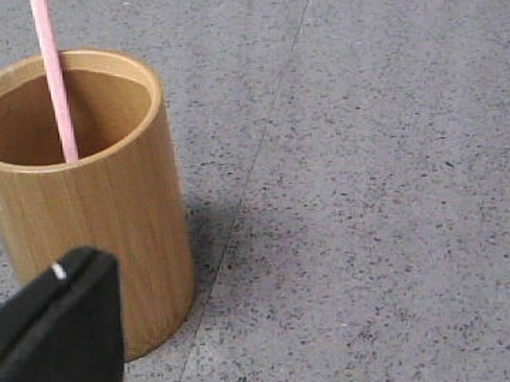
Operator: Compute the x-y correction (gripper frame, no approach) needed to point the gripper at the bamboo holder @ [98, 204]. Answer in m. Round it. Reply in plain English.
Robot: The sideways and vertical offset from the gripper's axis to the bamboo holder @ [98, 204] is 0.09 m to the left and 0.06 m down.
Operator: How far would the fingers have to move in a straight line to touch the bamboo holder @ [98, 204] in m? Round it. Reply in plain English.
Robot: From the fingertips, the distance to the bamboo holder comes to 0.18 m.
